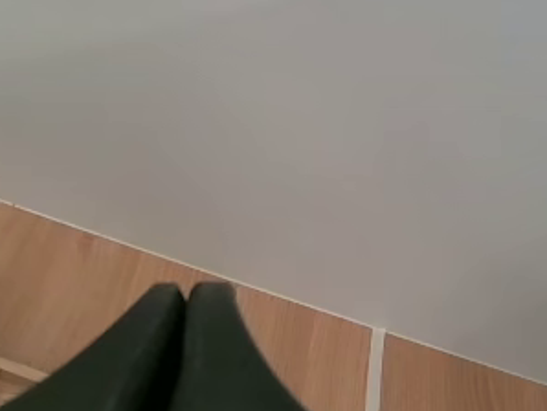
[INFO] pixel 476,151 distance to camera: 48 cm.
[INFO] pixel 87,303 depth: 60 cm.
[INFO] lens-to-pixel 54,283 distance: 60 cm.
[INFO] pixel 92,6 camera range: 45 cm.
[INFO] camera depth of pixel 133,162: 56 cm.
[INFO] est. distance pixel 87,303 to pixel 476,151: 33 cm.
